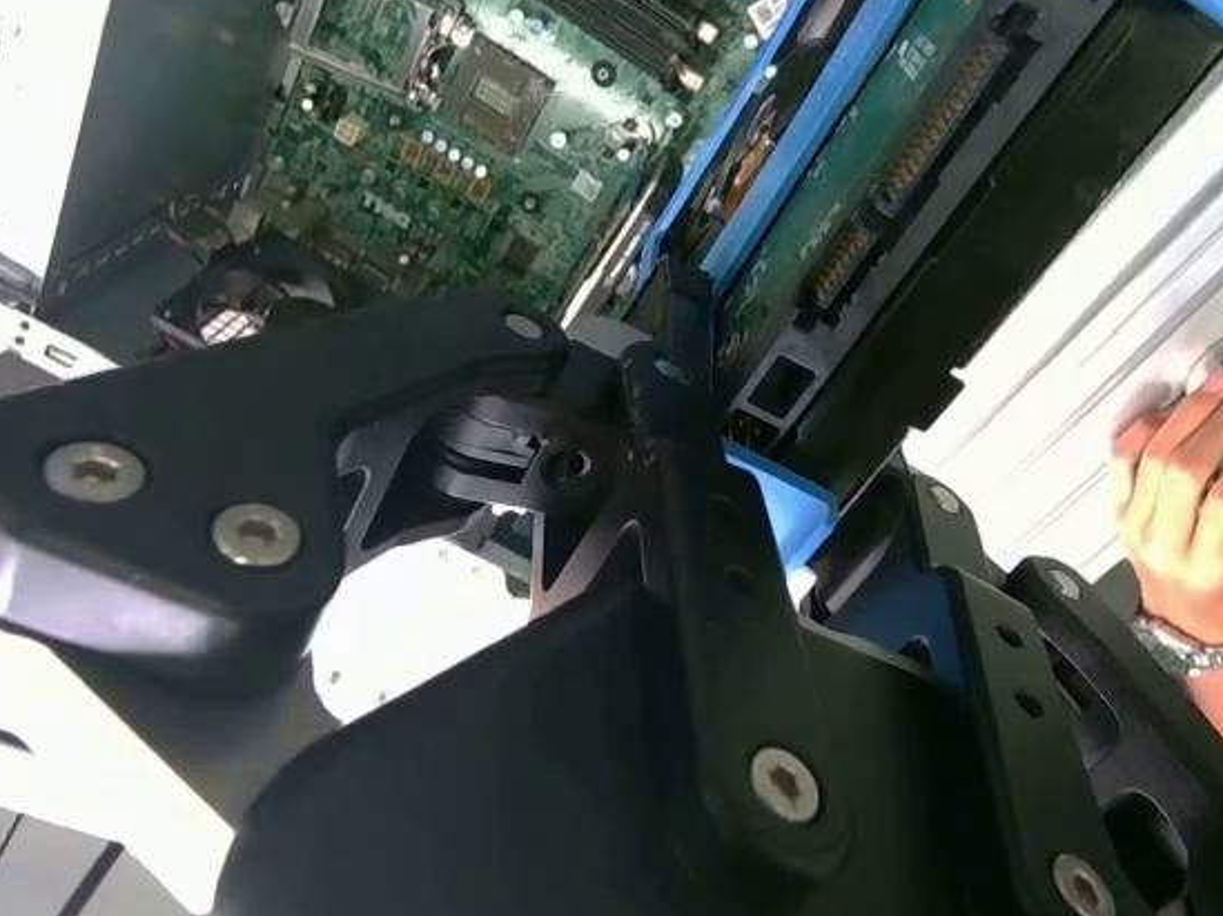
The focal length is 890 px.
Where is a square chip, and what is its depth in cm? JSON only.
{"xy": [495, 96], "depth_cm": 41.7}
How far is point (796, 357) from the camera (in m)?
0.123
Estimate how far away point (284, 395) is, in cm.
8.3
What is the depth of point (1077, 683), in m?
0.110
